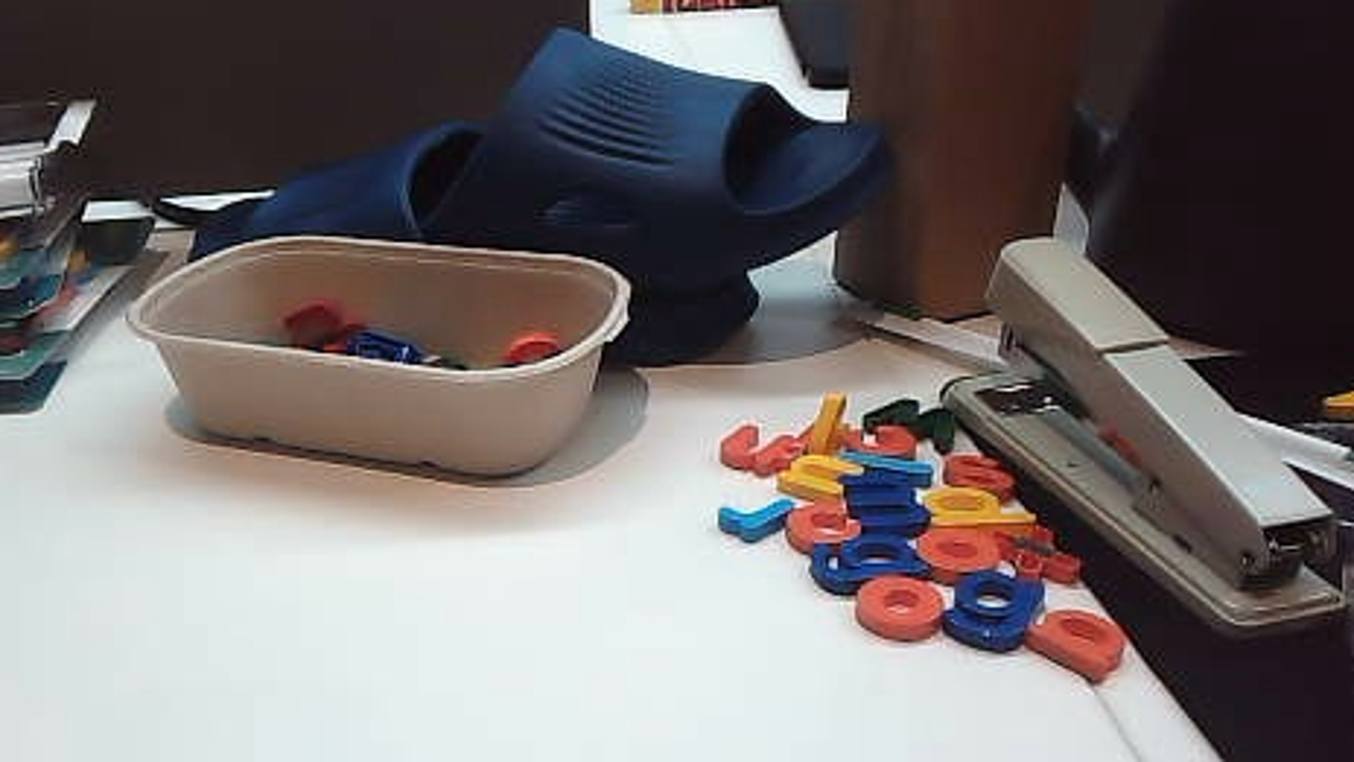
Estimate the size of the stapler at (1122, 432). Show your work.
Physical span ≈ 15.0 cm
Endpoints: (990, 308), (1321, 620)
Span in pixels = √((1321 - 990)² + (620 - 308)²) = 455 px
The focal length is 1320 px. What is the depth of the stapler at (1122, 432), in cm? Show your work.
Distance = focal length × physical span / span in pixels = 1320 × 15.0 / 455 = 43.5 cm
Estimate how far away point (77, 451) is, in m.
0.512
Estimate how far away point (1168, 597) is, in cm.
38.1
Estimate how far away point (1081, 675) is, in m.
0.358
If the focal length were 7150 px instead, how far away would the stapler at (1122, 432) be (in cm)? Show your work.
Distance = focal length × physical span / span in pixels = 7150 × 15.0 / 455 = 235.7 cm
